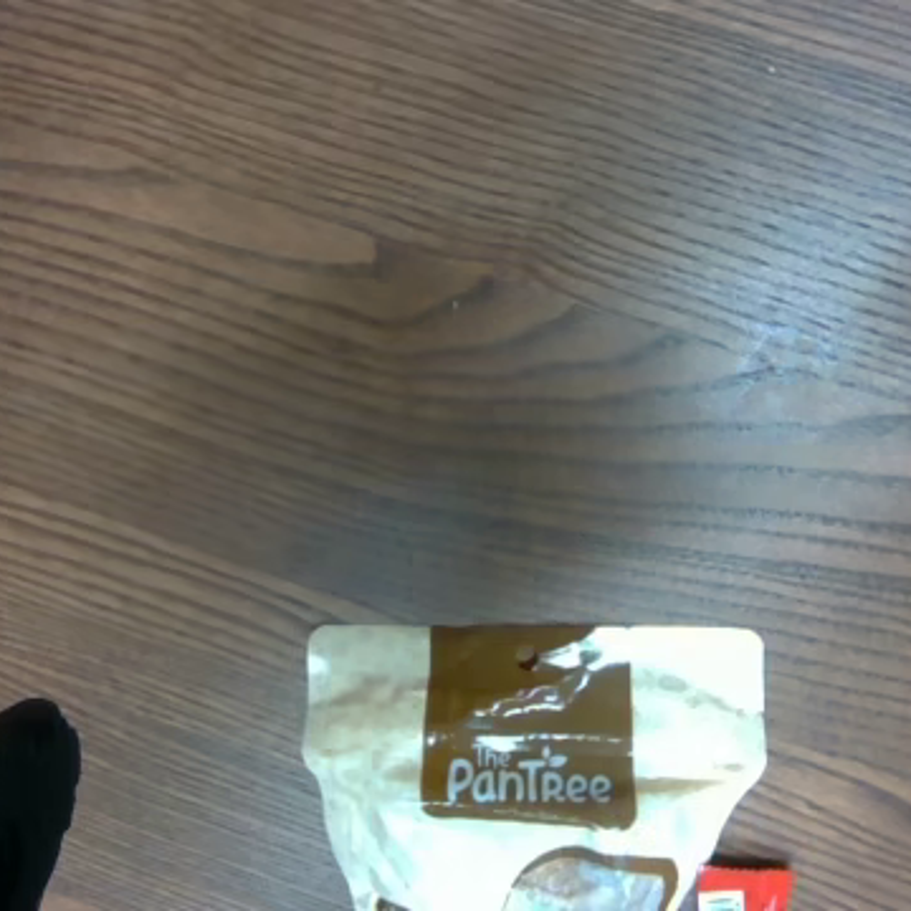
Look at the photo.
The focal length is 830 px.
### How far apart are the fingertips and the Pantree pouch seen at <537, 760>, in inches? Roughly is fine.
7 inches

